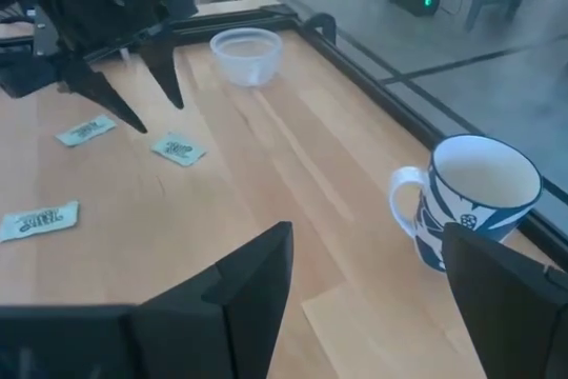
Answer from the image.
Measured from the fingertips, the blue-and-white mug located at <479, 183> is 234 mm away.
